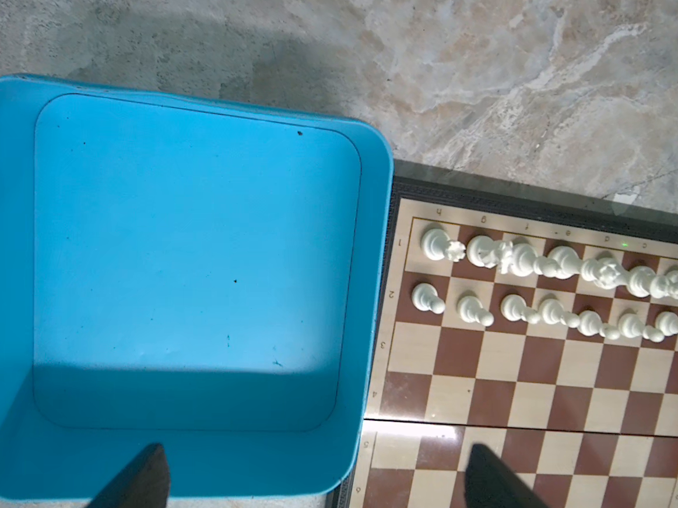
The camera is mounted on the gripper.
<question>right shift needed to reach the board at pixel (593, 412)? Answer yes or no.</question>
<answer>yes</answer>
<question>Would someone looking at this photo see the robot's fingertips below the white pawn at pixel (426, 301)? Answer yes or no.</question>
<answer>Yes.</answer>
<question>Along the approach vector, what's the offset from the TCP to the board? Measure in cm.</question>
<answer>About 13.5 centimeters, forward only.</answer>
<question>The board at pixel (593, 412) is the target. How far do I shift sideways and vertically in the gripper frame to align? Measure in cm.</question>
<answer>The alignment correction needed for the board at pixel (593, 412) in gripper coordinates is 20.2 centimeters right and 14.3 centimeters down.</answer>
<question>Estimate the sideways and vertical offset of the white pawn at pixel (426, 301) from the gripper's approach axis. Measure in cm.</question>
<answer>In the gripper frame, pointing the fingers straight at the white pawn at pixel (426, 301) calls for a shift of 6.8 centimeters right and 5.0 centimeters down.</answer>
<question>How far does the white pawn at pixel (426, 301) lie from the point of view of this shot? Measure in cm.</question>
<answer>The white pawn at pixel (426, 301) sits about 23.5 centimeters away.</answer>
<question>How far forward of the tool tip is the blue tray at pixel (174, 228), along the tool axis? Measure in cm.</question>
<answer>Roughly 14.9 centimeters ahead of the tips.</answer>
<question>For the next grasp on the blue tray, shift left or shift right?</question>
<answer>For the blue tray, it's left.</answer>
